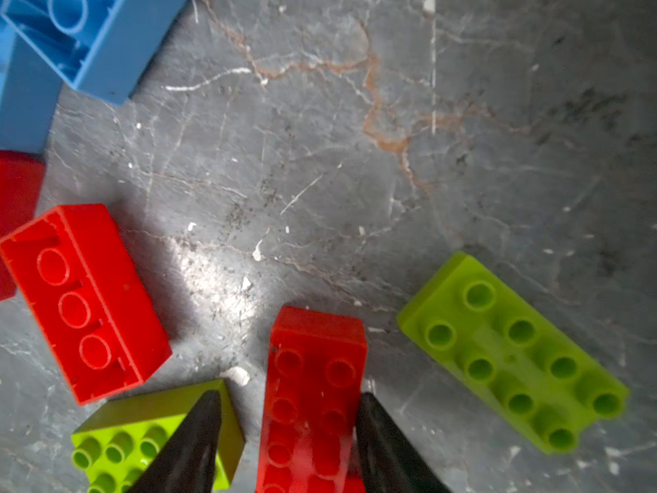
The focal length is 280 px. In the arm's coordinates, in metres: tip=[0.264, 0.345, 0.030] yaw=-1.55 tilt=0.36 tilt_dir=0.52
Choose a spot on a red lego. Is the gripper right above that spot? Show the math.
Red lego: pixel (317, 384)
Spot straight below the gripper: (286, 404)
Offset right in the picture ≈ 0.010 m
Offset up in the picture ≈ 0.010 m
Picture right, in the arm's axes = (cos(yaw), sin(yaw)) = (cos(-1.55), sin(-1.55)) = (0.021, -1.000)
Picture up, in the arm's axes = (-sin(yaw), cos(yaw)) = (1.000, 0.021)
Move = offset right * picture right + offset up * picture up = 0.010 * (0.021, -1.000) + 0.010 * (1.000, 0.021) = (0.010, -0.010) m
Goal = tip + move = (0.264, 0.345) + (0.010, -0.010) = (0.274, 0.335) m
Distance to move = sqrt(0.010^2 + (-0.010)^2) = 0.014 m
Lined up (within 0.02 m)? 0.014 < 0.02, so yes
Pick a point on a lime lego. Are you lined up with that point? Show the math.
Lime lego: pixel (150, 430)
Spot straight below the gripper: (286, 404)
Offset right in the picture ≈ -0.053 m
Offset up in the picture ≈ -0.017 m
Picture right, in the arm's axes = (cos(yaw), sin(yaw)) = (cos(-1.55), sin(-1.55)) = (0.021, -1.000)
Picture up, in the arm's axes = (-sin(yaw), cos(yaw)) = (1.000, 0.021)
Move = offset right * picture right + offset up * picture up = -0.053 * (0.021, -1.000) + (-0.017) * (1.000, 0.021) = (-0.018, 0.053) m
Goal = tip + move = (0.264, 0.345) + (-0.018, 0.053) = (0.246, 0.398) m
Distance to move = sqrt((-0.018)^2 + 0.053^2) = 0.056 m
Lined up (within 0.02 m)? 0.056 >= 0.02, so no
